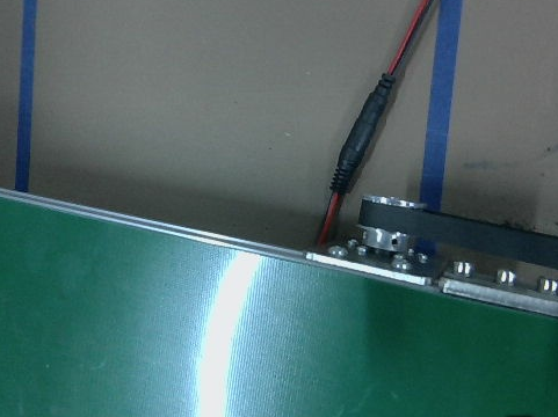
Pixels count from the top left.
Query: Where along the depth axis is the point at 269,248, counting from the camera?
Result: 8.5 inches
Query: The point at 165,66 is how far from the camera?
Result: 11.7 inches
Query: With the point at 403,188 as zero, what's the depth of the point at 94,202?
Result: 2.4 inches
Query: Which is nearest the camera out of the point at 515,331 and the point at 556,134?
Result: The point at 515,331
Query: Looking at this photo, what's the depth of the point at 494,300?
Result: 6.9 inches
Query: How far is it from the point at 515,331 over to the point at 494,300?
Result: 0.5 inches
